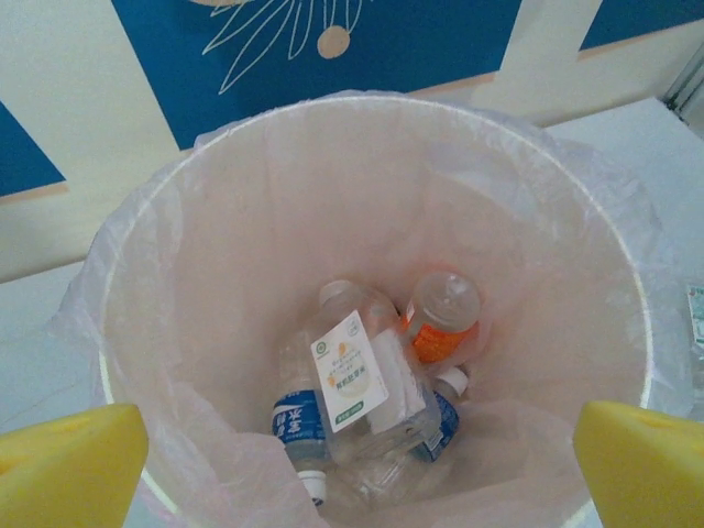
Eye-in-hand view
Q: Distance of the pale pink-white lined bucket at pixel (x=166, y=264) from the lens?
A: The pale pink-white lined bucket at pixel (x=166, y=264) sits about 9.1 in away.
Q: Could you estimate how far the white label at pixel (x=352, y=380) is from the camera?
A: I'd estimate 14.2 in.
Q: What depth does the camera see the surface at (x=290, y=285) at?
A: The surface at (x=290, y=285) sits about 15.8 in away.
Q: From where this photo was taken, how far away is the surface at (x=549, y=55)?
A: 22.6 in or so.
